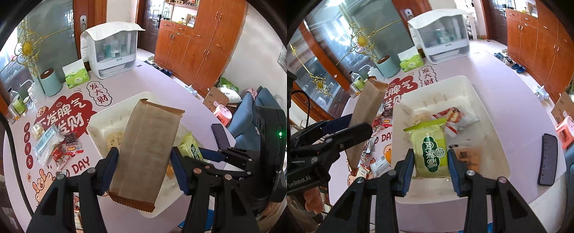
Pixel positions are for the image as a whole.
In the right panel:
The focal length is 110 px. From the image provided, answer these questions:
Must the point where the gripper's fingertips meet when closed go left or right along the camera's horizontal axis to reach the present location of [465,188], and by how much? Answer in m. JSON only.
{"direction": "right", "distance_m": 0.023}

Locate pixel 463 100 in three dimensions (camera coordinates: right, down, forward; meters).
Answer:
(0.111, -0.078, 0.362)

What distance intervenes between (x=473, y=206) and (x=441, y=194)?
233mm

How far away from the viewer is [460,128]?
29.0 centimetres

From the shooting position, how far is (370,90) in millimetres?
100

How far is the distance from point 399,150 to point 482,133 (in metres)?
0.230

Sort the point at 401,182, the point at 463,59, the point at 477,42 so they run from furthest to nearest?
the point at 477,42 > the point at 463,59 > the point at 401,182

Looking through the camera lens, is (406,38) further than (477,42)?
No

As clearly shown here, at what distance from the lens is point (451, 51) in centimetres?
48.3

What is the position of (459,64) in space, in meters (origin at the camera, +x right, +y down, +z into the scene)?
(0.145, -0.306, 0.492)

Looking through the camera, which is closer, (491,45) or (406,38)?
(406,38)

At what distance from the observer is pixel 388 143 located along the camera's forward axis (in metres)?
0.375

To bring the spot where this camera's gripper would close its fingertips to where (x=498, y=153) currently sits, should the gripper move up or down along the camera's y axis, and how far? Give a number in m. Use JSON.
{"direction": "down", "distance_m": 0.029}

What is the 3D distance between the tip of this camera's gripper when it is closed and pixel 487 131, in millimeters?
178

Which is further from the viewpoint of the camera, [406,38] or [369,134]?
[406,38]

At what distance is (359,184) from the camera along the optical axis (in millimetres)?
57

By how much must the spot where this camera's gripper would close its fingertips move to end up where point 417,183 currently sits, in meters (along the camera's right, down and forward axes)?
(-0.040, 0.131, 0.142)

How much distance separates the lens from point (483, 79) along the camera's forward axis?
1.282 feet

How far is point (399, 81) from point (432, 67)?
0.197 m

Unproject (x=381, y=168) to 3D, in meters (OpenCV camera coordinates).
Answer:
(-0.165, 0.150, 0.317)

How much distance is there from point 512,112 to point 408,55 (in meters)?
0.614

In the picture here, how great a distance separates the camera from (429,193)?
0.247m

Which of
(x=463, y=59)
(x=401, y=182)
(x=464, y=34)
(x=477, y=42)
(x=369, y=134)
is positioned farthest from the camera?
(x=477, y=42)

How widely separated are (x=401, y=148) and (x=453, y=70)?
41.4 cm

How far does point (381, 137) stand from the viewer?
1.315ft

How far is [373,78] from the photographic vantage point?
0.114 m

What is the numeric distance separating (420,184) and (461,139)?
0.565 feet
